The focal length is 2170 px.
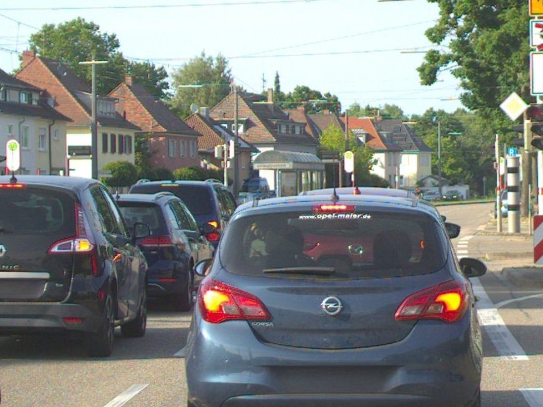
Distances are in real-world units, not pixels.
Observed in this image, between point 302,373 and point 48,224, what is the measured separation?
771cm

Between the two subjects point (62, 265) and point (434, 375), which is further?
point (62, 265)

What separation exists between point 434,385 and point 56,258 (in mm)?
7634

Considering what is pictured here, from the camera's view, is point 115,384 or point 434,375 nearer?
point 434,375

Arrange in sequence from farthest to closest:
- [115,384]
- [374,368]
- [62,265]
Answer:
[62,265], [115,384], [374,368]

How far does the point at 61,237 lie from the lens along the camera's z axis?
62.7ft

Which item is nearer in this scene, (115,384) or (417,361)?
(417,361)

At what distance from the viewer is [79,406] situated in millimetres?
15268

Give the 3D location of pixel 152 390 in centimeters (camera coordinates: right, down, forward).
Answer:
(-89, 139, 1619)

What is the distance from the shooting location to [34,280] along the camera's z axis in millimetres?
18848

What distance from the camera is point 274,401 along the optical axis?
11.9 m

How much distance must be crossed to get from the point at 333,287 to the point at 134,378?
573 cm

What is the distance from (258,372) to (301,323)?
360 mm

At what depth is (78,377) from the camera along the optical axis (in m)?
17.3

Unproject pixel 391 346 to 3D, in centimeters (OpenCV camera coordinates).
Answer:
(66, 78, 1190)

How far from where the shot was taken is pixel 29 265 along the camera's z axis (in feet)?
62.2

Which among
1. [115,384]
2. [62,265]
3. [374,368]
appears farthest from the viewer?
[62,265]

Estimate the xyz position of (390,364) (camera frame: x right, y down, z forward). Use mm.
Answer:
(652, 875, 11841)

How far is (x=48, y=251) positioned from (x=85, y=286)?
0.44m

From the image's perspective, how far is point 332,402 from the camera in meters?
11.8

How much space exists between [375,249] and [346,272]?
8.4 inches

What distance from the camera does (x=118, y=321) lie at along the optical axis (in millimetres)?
19115

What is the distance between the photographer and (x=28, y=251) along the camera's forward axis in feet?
62.2
